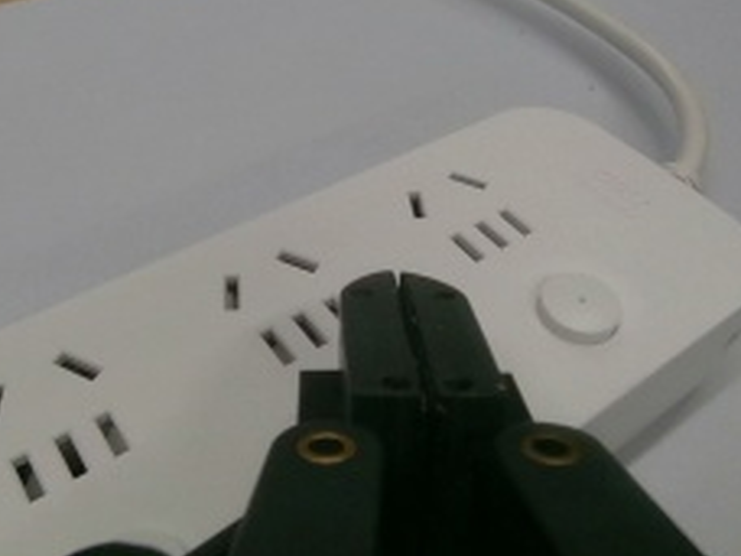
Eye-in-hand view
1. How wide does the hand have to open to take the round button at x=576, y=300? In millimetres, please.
Probably around 15 mm.
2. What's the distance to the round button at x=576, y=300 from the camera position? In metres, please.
Its depth is about 0.123 m.
